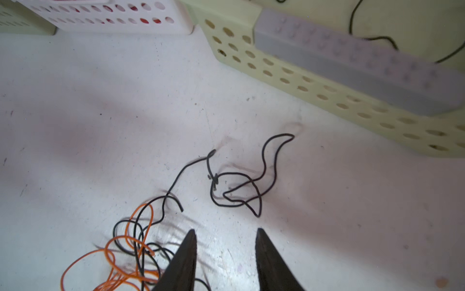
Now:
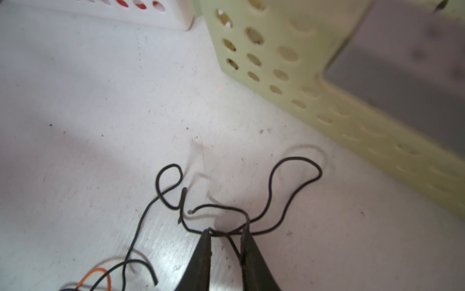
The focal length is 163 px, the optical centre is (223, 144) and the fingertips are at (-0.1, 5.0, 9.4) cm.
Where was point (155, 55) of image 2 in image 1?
[168, 55]
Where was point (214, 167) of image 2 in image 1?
[216, 128]
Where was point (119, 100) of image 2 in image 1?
[146, 91]
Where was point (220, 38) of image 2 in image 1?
[211, 36]
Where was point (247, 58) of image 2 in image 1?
[229, 46]
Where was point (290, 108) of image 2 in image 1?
[265, 78]
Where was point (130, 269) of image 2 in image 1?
[166, 206]
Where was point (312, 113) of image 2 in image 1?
[277, 78]
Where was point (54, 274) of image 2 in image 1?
[113, 213]
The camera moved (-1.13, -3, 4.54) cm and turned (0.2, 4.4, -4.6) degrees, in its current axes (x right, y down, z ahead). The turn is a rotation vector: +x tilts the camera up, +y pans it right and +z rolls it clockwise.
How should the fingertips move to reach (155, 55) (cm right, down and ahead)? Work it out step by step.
Same point in image 1: (168, 55)
Lens distortion: small
Corrected for the turn = (168, 55) rotated by (-0.2, -4.4, 4.6) degrees = (161, 49)
Disparity in x = 161 − 155 = 6 px, too small to triangulate
Depth by eye ≈ 13.2 cm
Right of the camera ≈ -5.5 cm
Down from the camera ≈ -6.8 cm
Offset = (right, down, depth) − fingertips = (-5.5, -6.8, 13.2) − (-0.1, 5.0, 9.4) = (-5.4, -11.8, 3.8) cm
If I closed now, would that point be between the fingertips? no
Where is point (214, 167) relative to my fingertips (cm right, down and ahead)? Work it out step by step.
Same point in image 1: (216, 128)
Lens distortion: small, but non-square pixels can throw off triangulation
Depth by eye ≈ 11.4 cm
Right of the camera = (x − centre x) × depth / focal length = (214 − 223) × 11.4 / 163 = -0.6 cm
Down from the camera = (y − centre y) × depth / focal length = (167 − 144) × 11.4 / 163 = 1.6 cm
Offset = (right, down, depth) − fingertips = (-0.6, 1.6, 11.4) − (-0.1, 5.0, 9.4) = (-0.5, -3.4, 2.0) cm
If I closed now, would that point be between the fingertips? no
